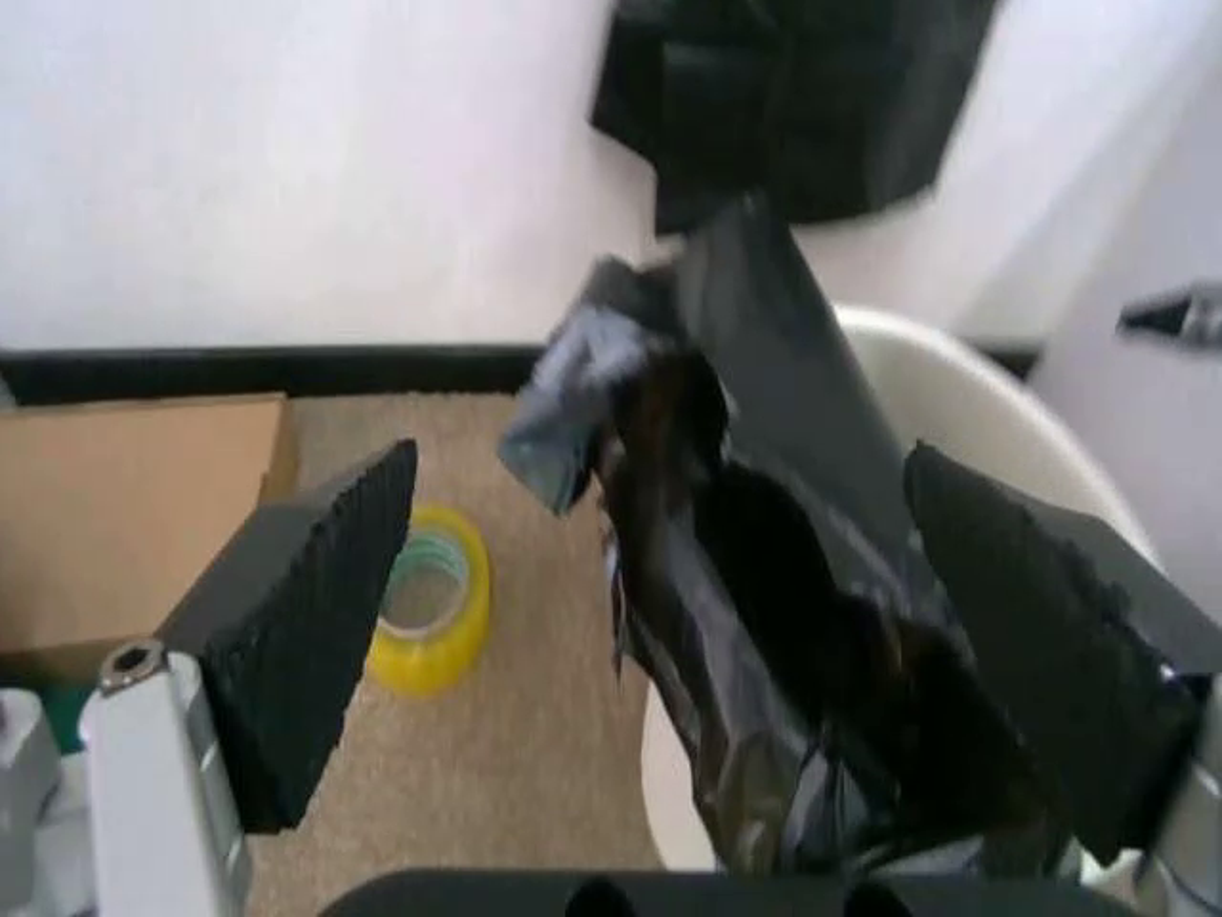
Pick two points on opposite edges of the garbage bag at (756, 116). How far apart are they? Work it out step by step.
True size ≈ 32.6 cm
Edges: (592, 116), (957, 116)
Apparent size = 957 − 592 = 365 px
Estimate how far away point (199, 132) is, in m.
0.494
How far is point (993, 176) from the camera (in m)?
0.608
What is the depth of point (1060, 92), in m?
0.565
